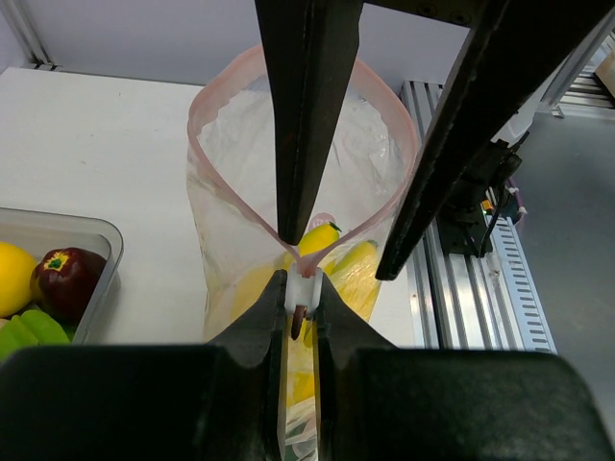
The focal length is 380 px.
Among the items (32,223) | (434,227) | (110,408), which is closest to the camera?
(110,408)

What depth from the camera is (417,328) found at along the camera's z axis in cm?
45.2

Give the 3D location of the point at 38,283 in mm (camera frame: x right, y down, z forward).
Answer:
(-262, 48, 359)

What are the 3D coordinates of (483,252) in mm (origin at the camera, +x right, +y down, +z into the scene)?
(241, 25, 514)

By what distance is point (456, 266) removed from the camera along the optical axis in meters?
0.505

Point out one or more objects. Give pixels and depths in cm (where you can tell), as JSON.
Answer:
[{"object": "pinkish zipper", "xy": [219, 182]}, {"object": "white slider", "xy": [305, 284], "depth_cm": 11.7}]

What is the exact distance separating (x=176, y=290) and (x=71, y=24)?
1.928ft

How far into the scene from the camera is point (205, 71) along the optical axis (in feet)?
2.478

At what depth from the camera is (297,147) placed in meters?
0.090

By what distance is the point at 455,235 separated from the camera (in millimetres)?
528

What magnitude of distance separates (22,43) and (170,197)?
0.490 metres

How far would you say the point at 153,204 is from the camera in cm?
52.5

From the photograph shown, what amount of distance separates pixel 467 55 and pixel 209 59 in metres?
0.769

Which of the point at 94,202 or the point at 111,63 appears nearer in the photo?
the point at 94,202

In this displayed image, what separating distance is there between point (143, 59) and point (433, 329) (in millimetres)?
727

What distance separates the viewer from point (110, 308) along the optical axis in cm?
43.2

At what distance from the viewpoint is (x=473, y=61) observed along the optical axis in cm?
6.7

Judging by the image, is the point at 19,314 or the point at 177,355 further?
the point at 19,314
